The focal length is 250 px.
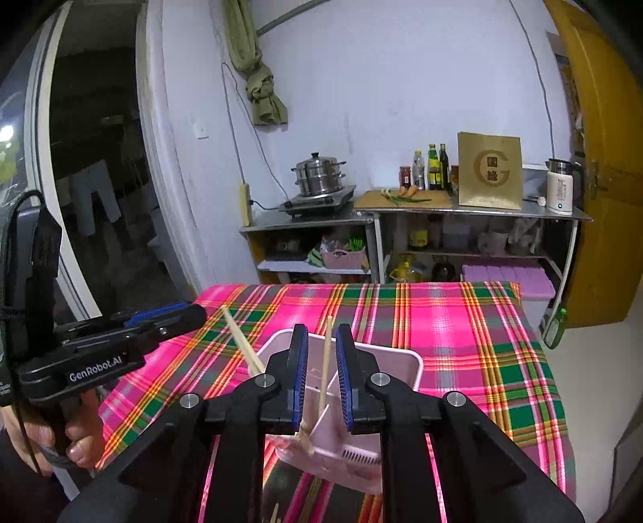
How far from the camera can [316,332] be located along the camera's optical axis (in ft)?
1.455

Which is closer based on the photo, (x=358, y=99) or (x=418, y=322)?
(x=418, y=322)

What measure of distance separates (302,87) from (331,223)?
0.956 m

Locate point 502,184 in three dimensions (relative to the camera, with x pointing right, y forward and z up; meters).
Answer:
(0.735, 0.754, 0.344)

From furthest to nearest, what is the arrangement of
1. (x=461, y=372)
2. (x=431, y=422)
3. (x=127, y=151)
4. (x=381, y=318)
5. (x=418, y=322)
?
(x=127, y=151)
(x=381, y=318)
(x=418, y=322)
(x=461, y=372)
(x=431, y=422)

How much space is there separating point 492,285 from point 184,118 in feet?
4.441

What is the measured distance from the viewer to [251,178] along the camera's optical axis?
135.3 cm

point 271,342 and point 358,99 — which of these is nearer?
point 271,342

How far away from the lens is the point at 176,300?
6.620 feet

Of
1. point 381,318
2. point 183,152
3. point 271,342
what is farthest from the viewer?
point 183,152

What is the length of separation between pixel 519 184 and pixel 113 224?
11.722 ft

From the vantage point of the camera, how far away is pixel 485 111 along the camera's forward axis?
0.924 m

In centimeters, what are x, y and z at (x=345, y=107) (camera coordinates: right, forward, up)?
(15.2, 123.6, 96.1)

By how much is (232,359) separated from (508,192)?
3.620ft

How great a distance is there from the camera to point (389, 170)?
52.47 inches

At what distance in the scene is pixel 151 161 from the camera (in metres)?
0.949

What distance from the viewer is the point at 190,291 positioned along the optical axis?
51.57 inches

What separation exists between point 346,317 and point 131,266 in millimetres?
3119

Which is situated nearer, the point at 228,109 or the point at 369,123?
the point at 228,109

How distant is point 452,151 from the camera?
1125mm

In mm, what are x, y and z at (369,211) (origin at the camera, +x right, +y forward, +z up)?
(218, 1064, 257)

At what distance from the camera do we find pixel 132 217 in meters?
2.360

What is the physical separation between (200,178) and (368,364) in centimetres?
123.2
